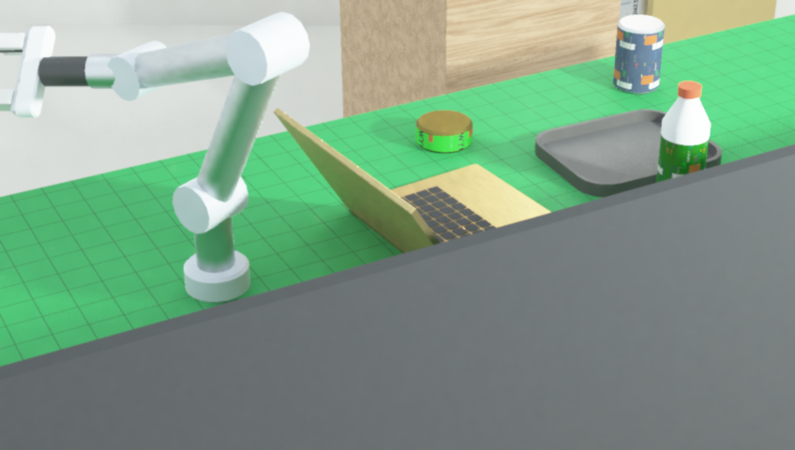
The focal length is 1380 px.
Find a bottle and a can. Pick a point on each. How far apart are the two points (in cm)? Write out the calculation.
Bottle: at (683, 135), depth ≈ 180.8 cm
Can: at (638, 54), depth ≈ 217.2 cm
Difference across the image ≈ 15.1 cm
Depth difference = 217.2 − 180.8 = 36.4 cm
Total distance = √(difference across the image² + depth difference²) = √(15.1² + 36.4²) = 39.4 cm
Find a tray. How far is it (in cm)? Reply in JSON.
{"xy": [609, 152], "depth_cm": 202.4}
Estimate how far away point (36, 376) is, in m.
1.20
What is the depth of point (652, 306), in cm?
154.6
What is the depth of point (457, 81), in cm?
308.0
